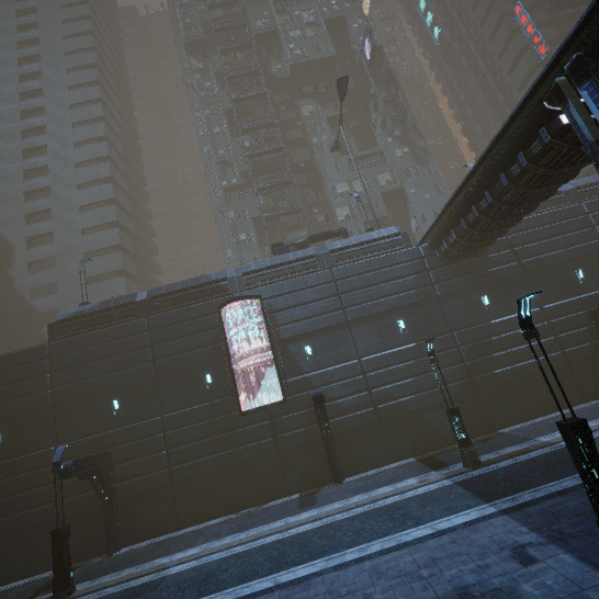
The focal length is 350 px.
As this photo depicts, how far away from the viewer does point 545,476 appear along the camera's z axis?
12211 mm

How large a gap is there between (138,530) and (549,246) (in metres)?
29.8

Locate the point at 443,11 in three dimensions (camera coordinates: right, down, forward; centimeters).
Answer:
(2184, -4361, 5067)

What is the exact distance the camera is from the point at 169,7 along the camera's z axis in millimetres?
52251

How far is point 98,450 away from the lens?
20.5 m

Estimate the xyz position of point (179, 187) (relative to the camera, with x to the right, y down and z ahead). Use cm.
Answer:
(-2662, -2520, 7777)

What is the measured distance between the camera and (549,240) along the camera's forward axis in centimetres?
2281

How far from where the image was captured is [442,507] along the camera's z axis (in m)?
12.3

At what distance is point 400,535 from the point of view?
1118 centimetres

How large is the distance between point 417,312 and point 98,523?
21502 mm

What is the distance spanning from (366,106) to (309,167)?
497 inches

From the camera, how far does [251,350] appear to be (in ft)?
71.2

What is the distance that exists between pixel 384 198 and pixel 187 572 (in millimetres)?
38596

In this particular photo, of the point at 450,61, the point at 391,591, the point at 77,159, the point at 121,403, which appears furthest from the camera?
the point at 450,61

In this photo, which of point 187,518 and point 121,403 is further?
point 121,403

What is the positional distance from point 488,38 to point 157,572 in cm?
6548

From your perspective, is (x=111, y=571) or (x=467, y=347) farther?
(x=467, y=347)

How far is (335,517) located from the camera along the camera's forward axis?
14.4m

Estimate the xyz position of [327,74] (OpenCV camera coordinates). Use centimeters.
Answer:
(364, -2913, 4392)

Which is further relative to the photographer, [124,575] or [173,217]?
[173,217]

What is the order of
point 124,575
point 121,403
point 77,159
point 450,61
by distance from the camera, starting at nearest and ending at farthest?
1. point 124,575
2. point 121,403
3. point 77,159
4. point 450,61

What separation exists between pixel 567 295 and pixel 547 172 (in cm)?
1280

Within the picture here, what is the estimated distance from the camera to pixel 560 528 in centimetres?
899
